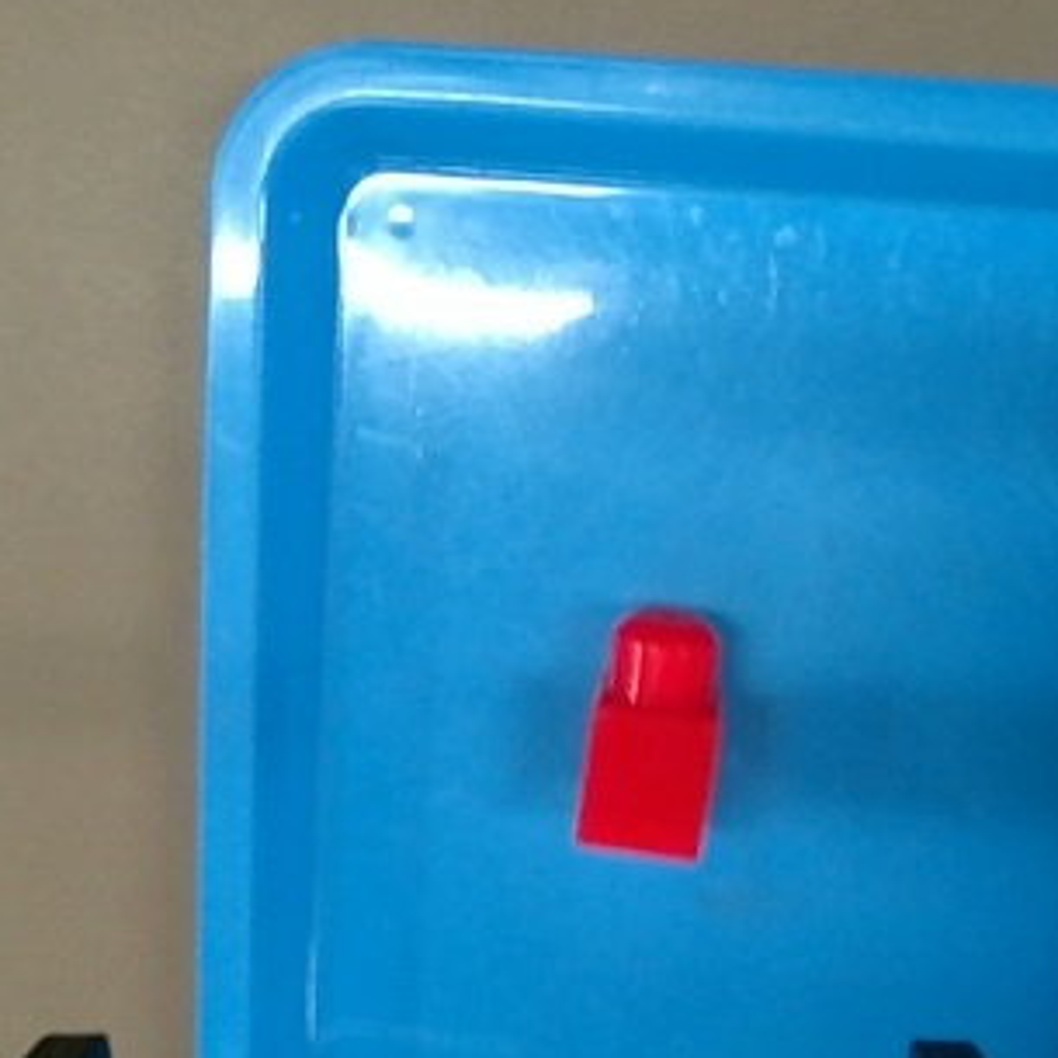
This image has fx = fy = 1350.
- how wide is the red block at x=653, y=740, more than 2 centimeters?
- Yes
- What's the straight distance from the blue tray at x=254, y=633 over to the red block at x=653, y=740?
- 10.1 centimeters
- Roughly how long would you say the red block at x=653, y=740 is?
- 6.0 centimeters
